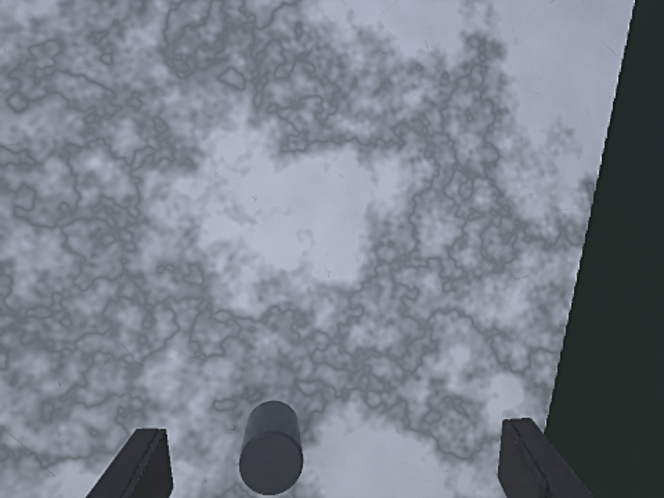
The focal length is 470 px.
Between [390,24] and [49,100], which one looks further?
[390,24]

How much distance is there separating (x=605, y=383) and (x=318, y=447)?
61.0 cm

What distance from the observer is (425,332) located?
300 mm

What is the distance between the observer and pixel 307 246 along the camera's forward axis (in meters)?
0.293

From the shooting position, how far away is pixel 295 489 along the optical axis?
0.942 feet

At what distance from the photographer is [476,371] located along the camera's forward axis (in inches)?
11.92

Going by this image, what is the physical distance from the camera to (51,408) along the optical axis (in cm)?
27.4

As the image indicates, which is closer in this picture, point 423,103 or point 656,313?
point 423,103

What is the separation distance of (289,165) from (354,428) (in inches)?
6.63

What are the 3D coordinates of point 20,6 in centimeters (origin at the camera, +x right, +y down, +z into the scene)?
(-18.1, -14.1, 27.9)

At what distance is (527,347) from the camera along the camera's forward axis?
307mm

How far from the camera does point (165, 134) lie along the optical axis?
0.286m

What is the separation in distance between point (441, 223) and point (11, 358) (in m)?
0.266

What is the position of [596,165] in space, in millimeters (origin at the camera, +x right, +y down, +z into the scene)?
(183, -58, 318)

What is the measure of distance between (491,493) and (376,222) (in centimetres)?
19.0

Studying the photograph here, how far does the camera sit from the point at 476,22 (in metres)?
0.311
